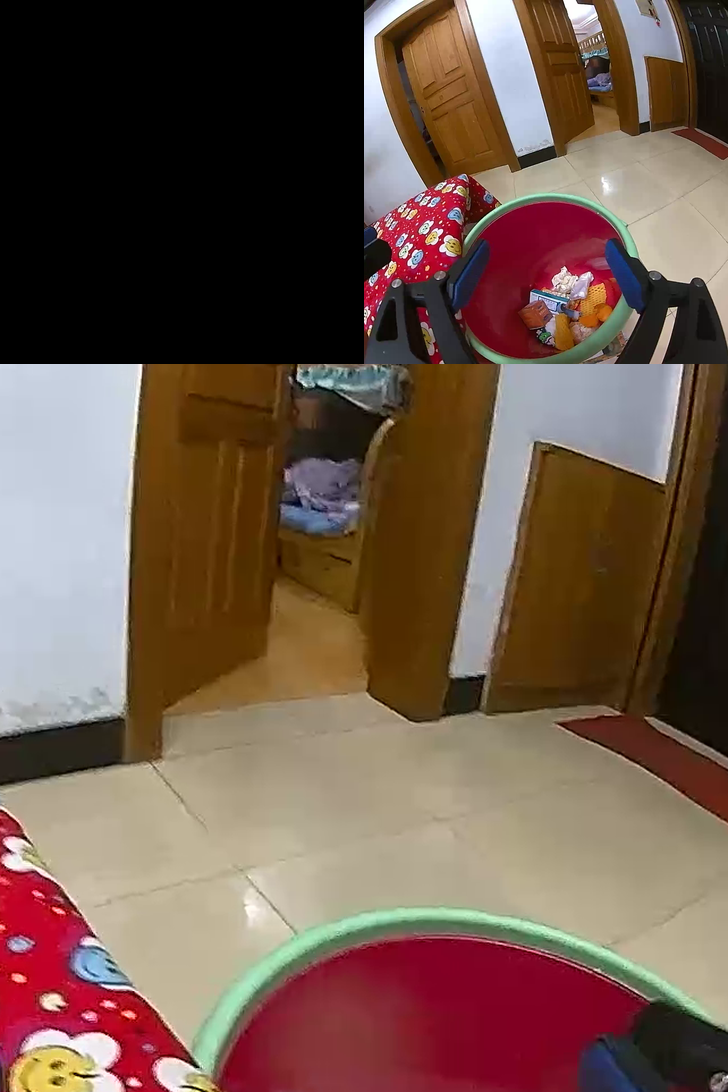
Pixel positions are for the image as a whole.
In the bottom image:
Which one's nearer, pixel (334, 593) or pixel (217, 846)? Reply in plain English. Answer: The closer one is pixel (217, 846).
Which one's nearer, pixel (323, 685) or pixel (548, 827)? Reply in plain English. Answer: The closer one is pixel (548, 827).
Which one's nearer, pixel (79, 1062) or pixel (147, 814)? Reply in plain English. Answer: The closer one is pixel (79, 1062).
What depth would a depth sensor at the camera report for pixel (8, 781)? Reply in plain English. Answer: Maybe 1.41 m.
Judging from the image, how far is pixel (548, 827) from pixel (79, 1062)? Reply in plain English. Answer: It comes to 1.51 m.
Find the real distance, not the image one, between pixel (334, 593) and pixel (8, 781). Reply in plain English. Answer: Just about 2.13 m.
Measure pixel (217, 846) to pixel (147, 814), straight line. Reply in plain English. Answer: Straight line: 0.18 m.
